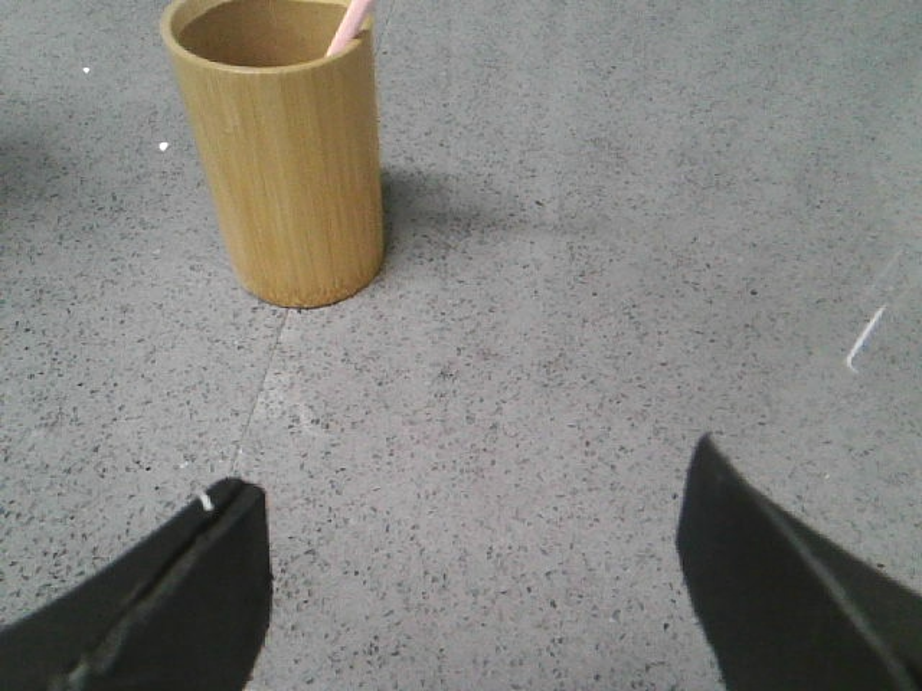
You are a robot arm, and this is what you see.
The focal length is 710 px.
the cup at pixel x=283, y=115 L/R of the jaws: Left.
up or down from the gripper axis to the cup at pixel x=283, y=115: Up.
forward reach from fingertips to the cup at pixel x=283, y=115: 19 centimetres.
